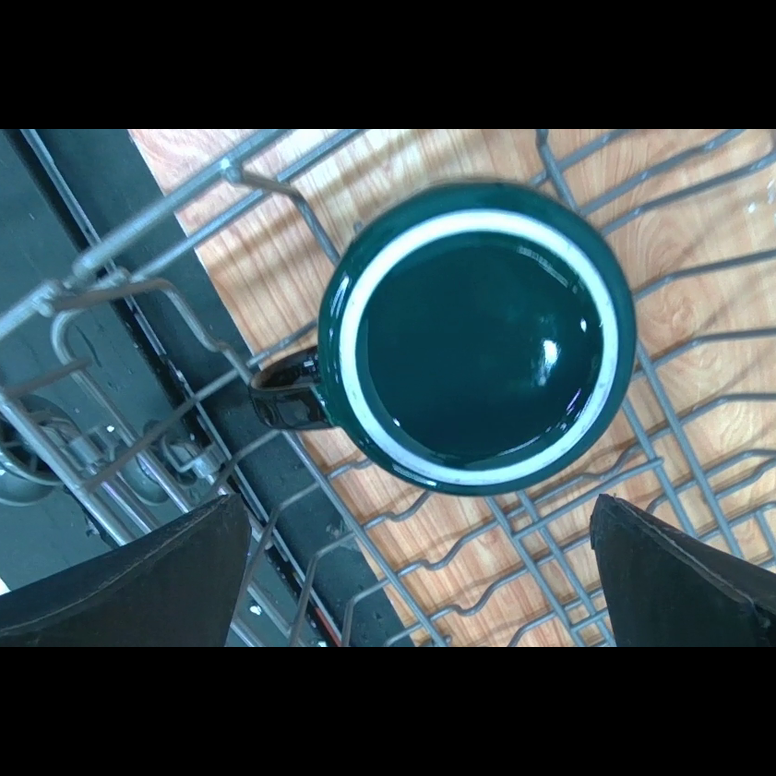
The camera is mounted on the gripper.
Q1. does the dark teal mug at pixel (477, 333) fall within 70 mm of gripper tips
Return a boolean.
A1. True

